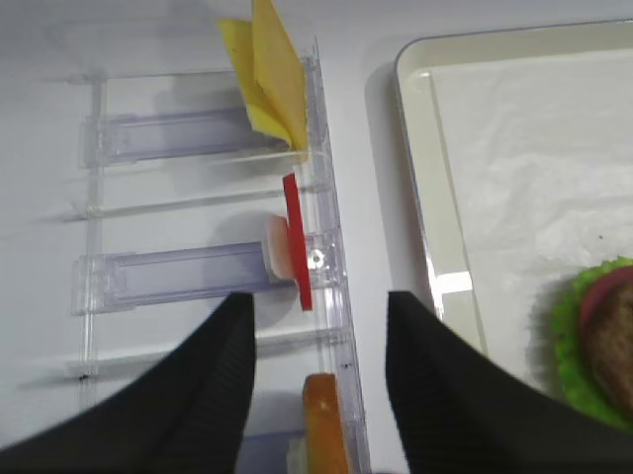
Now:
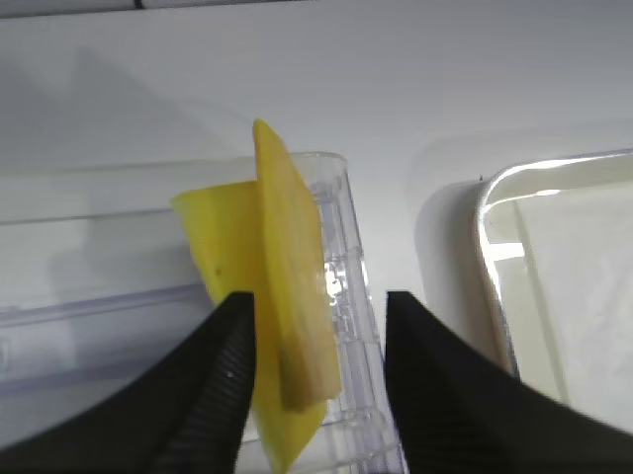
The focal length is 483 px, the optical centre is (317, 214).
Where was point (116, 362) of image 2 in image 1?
[186, 150]
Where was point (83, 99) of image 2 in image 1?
[177, 17]
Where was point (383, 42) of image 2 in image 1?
out of view
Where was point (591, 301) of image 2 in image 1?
[476, 131]
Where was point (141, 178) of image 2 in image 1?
[206, 58]
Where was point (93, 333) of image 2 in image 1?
[175, 135]
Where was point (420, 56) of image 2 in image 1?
out of view
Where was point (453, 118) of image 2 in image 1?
[395, 27]
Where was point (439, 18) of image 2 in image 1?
out of view
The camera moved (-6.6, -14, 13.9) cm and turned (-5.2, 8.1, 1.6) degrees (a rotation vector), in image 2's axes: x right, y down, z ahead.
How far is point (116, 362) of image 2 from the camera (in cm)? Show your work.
In image 1: (186, 150)
Lens distortion: small
Without the rotation = (186, 150) rotated by (5.2, -8.1, -1.6) degrees = (104, 105)
Parallax in y = 105 - 362 = -257 px
Pixels from centre = 105 - 214 = -109 px
Depth = (focal length × move down - pixels from centre × move ahead) / parallax = (483 × (-14) - (-109) × 13.9) / (-257) = (-6762 - (-1515.1)) / (-257) = -5246.9 / (-257) = 20.4 cm
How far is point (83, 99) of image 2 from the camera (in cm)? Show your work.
In image 1: (177, 17)
Lens distortion: small
Without the rotation = (177, 17) rotated by (5.2, -8.1, -1.6) degrees = (84, -44)
Parallax in y = -44 - 99 = -143 px
Pixels from centre = -44 - 214 = -258 px
Depth = (focal length × move down - pixels from centre × move ahead) / parallax = (483 × (-14) - (-258) × 13.9) / (-143) = (-6762 - (-3586.2)) / (-143) = -3175.8 / (-143) = 22.2 cm
